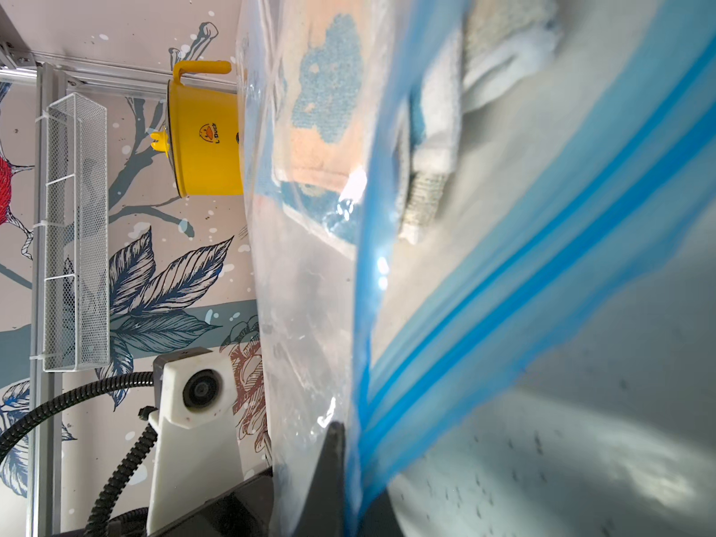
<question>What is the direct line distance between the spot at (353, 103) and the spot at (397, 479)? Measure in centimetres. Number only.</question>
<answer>16.0</answer>
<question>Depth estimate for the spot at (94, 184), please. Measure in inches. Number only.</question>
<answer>20.8</answer>
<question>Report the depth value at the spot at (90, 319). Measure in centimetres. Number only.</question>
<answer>50.5</answer>
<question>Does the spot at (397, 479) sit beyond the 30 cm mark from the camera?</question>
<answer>no</answer>
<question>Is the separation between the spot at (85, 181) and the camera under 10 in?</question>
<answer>no</answer>
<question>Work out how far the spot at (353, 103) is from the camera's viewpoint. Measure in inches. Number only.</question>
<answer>5.0</answer>
